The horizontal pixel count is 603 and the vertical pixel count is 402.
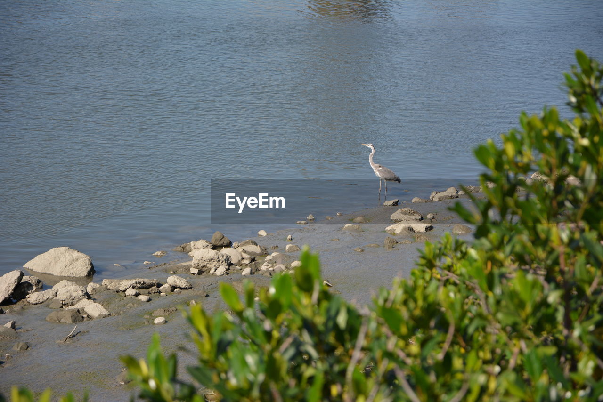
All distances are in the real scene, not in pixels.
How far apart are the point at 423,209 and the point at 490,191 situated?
736 inches

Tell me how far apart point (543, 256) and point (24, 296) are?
11.4m

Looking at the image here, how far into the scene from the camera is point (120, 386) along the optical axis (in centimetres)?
1034

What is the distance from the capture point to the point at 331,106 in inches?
1592

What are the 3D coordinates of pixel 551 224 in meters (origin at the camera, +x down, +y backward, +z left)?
(0.09, -4.43, -0.98)

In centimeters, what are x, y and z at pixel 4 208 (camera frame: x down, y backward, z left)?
(16, -2353, 620)

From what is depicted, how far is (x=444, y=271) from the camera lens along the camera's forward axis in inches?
252

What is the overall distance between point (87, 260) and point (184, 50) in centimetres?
3649

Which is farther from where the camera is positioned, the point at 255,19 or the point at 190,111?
the point at 255,19

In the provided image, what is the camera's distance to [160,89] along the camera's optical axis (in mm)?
41656

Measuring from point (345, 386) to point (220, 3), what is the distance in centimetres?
7359

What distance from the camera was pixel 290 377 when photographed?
13.2 feet

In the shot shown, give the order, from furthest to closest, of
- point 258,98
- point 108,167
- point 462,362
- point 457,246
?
point 258,98 > point 108,167 > point 457,246 > point 462,362

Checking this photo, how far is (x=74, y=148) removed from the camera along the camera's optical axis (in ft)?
99.1

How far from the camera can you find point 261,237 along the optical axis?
20.4 m

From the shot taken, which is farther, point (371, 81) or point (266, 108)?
point (371, 81)

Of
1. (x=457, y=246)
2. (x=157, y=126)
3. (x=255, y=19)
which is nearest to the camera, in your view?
(x=457, y=246)

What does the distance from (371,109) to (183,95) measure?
677 cm

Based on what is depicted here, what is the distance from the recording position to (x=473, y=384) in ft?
11.8

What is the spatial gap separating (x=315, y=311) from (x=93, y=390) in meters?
6.58

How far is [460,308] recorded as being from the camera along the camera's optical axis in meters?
4.85

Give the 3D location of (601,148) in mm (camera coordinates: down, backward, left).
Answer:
(-202, -4348, -1156)

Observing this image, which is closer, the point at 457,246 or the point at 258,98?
the point at 457,246
